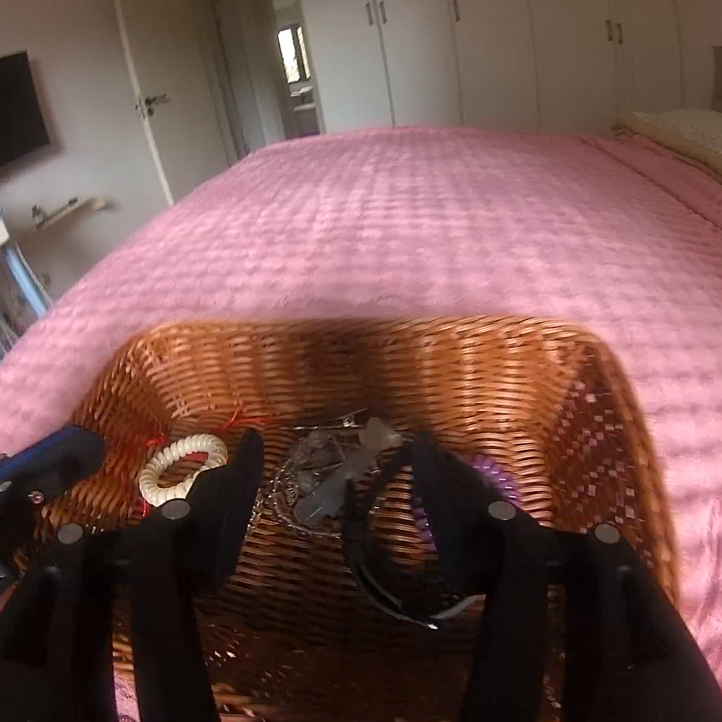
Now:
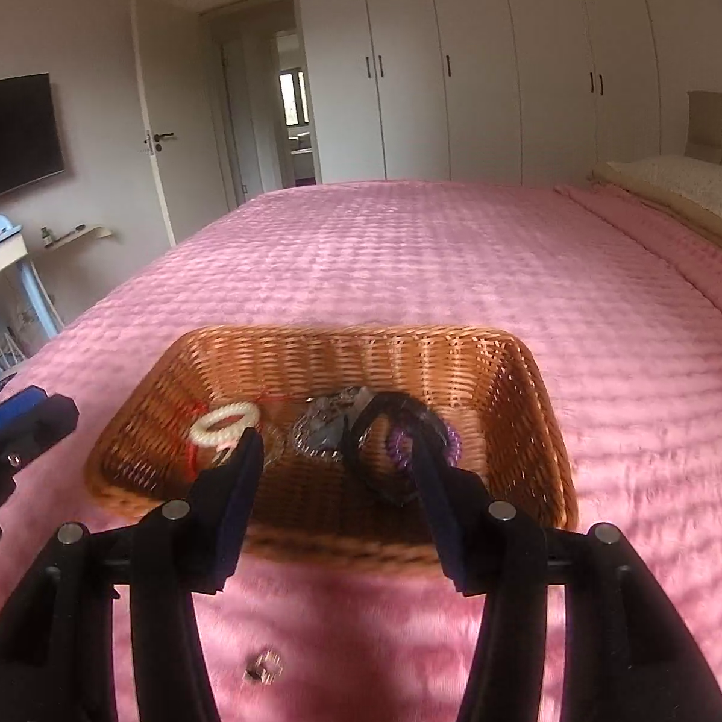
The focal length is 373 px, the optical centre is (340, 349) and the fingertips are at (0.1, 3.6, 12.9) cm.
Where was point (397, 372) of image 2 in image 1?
[426, 387]
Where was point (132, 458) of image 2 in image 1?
[69, 521]
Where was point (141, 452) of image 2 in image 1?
[80, 511]
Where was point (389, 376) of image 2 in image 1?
[413, 393]
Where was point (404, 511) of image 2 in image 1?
[436, 634]
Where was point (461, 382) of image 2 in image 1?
[516, 399]
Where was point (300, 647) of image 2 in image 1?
out of view
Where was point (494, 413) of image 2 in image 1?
[563, 444]
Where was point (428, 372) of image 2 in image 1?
[470, 386]
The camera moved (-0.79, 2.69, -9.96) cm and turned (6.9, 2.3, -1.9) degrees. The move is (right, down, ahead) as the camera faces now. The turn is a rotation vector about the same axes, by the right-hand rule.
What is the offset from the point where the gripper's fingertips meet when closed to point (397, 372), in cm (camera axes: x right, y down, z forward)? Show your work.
In image 1: (426, 387)
Lens distortion: small
With the camera's turn undone = (426, 387) rotated by (-6.9, -2.3, 1.9) degrees = (410, 435)
Parallax in y = 435 − 372 = 63 px
Pixels from centre = 435 − 349 = 86 px
Depth = (focal length × move down − pixels from centre × move ahead) / parallax = (373 × 2.69 − 86 × (-9.96)) / 63 = (1003.37 − (-856.56)) / 63 = 1859.93 / 63 = 29.5 cm
Right of the camera = (x − centre x) × depth / focal length = (397 − 340) × 29.5 / 373 = 4.5 cm
Down from the camera = (y − centre y) × depth / focal length = (372 − 349) × 29.5 / 373 = 1.8 cm
From the fingertips = (right, down, depth) − fingertips = (4.5, 1.8, 29.5) − (0.1, 3.6, 12.9) = (4.4, -1.8, 16.6) cm
Would the fingertips close on that exact spot? no
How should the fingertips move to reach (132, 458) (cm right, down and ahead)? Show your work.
In image 1: (69, 521)
Lens distortion: too large to triangulate
Estimated depth ≈ 22.5 cm
Right of the camera ≈ -14.7 cm
Down from the camera ≈ 7.7 cm
From the fingertips = (right, down, depth) − fingertips = (-14.7, 7.7, 22.5) − (0.1, 3.6, 12.9) = (-14.8, 4.1, 9.6) cm
Would the fingertips close on that exact spot? no
